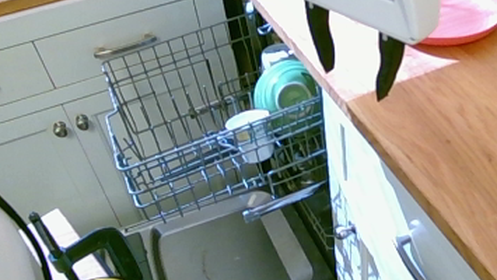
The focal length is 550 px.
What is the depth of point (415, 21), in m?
0.512
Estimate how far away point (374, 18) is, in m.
0.554
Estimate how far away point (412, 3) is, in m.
0.501
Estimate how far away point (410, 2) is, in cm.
50.1
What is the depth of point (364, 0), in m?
0.552
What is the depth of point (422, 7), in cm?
50.7
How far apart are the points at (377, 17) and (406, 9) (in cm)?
4.4
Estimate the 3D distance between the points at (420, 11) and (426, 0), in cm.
1.2
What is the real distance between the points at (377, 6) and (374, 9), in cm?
0.6
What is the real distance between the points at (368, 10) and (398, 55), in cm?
6.5
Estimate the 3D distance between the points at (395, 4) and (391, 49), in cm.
6.0
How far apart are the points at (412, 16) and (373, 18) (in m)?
0.056
